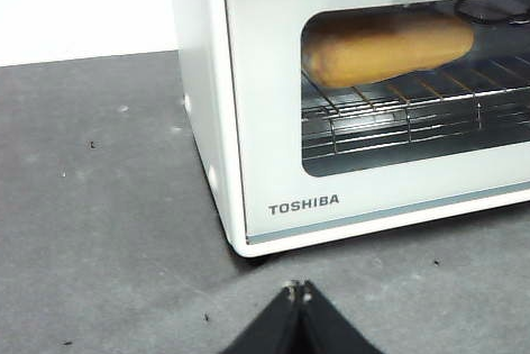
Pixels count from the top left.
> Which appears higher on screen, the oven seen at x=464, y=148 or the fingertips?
The oven seen at x=464, y=148.
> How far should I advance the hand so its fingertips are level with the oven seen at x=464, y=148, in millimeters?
Around 197 mm.
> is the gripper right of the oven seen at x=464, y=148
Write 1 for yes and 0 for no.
0
